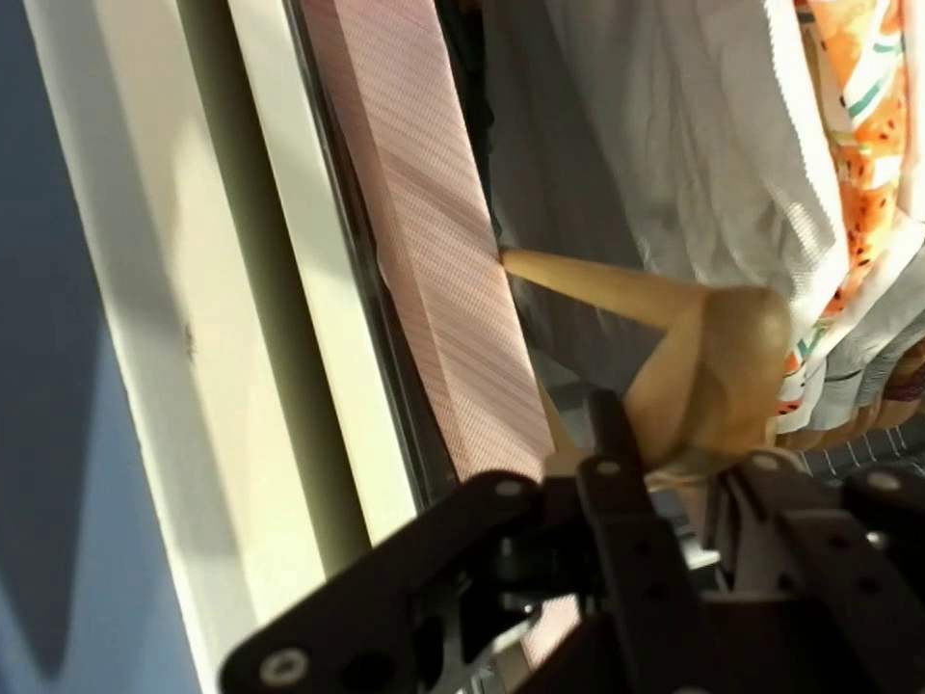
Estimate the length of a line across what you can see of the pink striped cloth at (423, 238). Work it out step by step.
Actual size ≈ 4.4 cm
Endpoints: (378, 252), (489, 219)
Apparent size = √((489 − 378)² + (252 − 219)²) = 116 px
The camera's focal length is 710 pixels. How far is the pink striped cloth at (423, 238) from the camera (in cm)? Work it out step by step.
Distance = focal length × actual size / apparent size = 710 × 4.4 / 116 = 26.9 cm
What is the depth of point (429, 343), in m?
0.257
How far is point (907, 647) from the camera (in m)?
0.075
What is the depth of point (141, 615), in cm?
13.1
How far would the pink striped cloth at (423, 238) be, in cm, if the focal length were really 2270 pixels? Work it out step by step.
Distance = focal length × actual size / apparent size = 2270 × 4.4 / 116 = 86.1 cm
